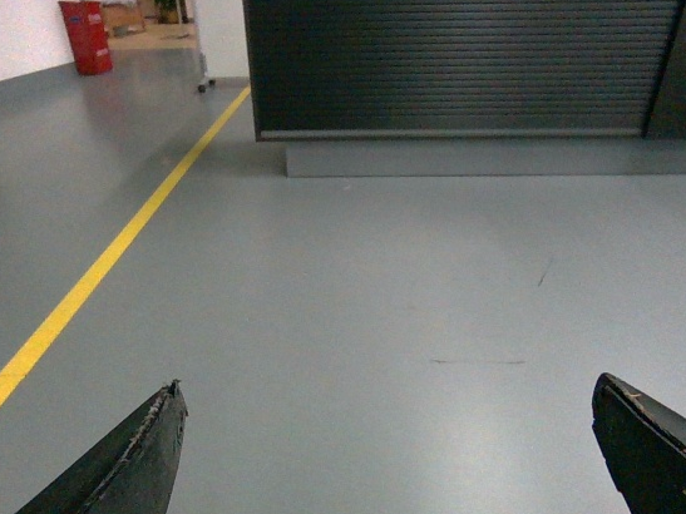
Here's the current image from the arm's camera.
> I want to know how far pixel (583, 49) is from the camera.
1: 1.1 metres
2: 1.6 metres
3: 2.4 metres
2
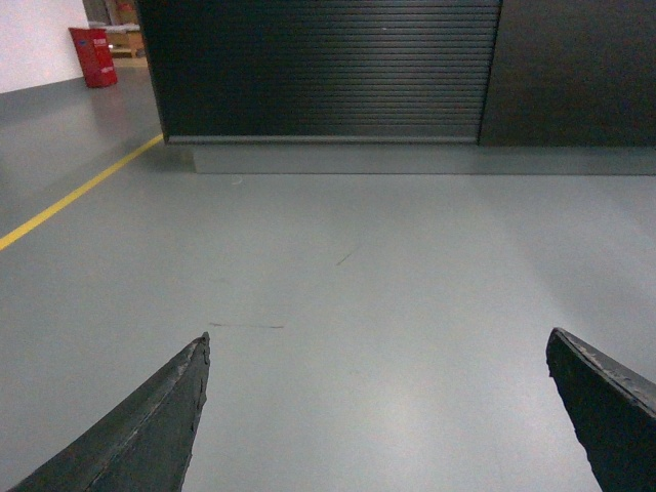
> I want to know how far pixel (427, 19) is from the camera.
1: 1.5 metres
2: 0.9 metres
1
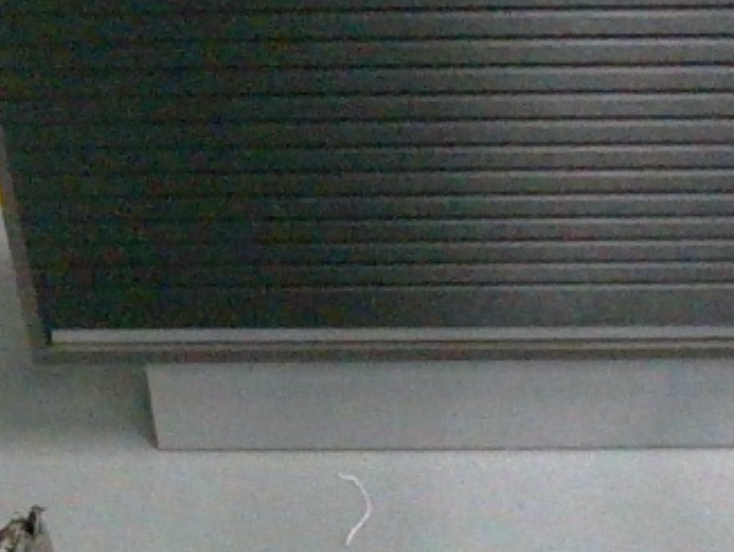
> I want to know how far pixel (494, 528) is from the camera.
1: 1.6 metres
2: 0.9 metres
3: 2.9 metres
4: 0.5 metres
2
